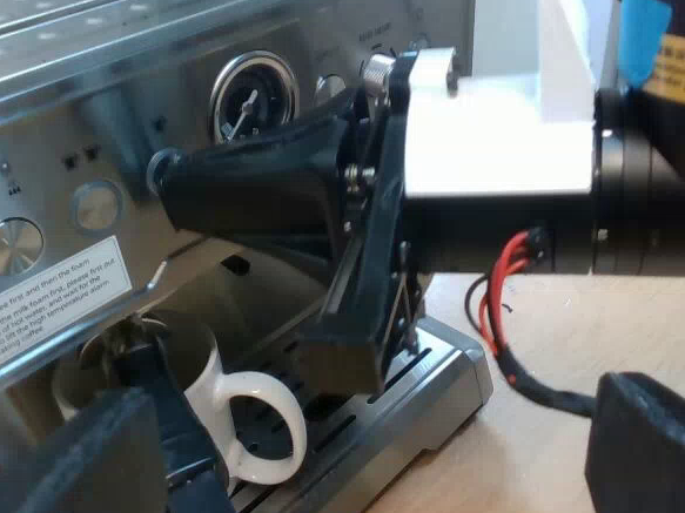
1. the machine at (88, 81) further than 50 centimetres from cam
no
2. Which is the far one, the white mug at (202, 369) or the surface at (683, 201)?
the white mug at (202, 369)
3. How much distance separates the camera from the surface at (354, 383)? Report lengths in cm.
18 centimetres
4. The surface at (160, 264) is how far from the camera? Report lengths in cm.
27 centimetres
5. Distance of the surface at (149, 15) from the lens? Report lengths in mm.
253 millimetres
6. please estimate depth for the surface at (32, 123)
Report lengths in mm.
218 millimetres
